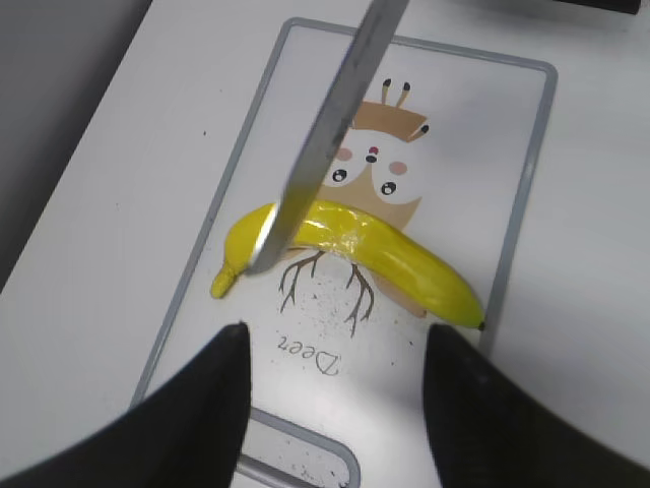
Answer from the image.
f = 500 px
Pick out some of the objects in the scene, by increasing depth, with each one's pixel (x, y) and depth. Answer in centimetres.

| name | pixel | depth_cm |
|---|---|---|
| yellow banana | [355, 235] | 32.6 |
| white cutting board | [459, 181] | 35.8 |

